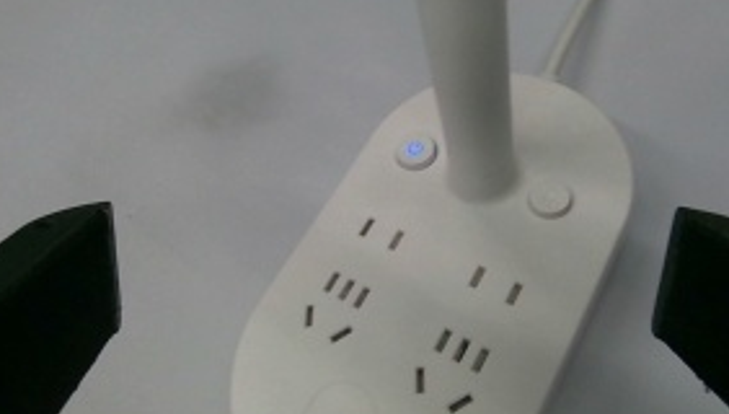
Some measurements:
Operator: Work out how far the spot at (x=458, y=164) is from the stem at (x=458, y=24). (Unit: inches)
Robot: It's about 2.5 in.
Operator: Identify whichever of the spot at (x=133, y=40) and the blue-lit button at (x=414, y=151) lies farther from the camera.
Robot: The spot at (x=133, y=40) lies farther out.
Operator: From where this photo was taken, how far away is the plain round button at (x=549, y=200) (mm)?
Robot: Maybe 194 mm.
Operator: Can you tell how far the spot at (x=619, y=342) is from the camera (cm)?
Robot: Close to 19.8 cm.
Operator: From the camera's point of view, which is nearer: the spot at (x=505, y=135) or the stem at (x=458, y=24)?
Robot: The stem at (x=458, y=24), I think.
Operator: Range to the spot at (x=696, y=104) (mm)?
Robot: 235 mm.
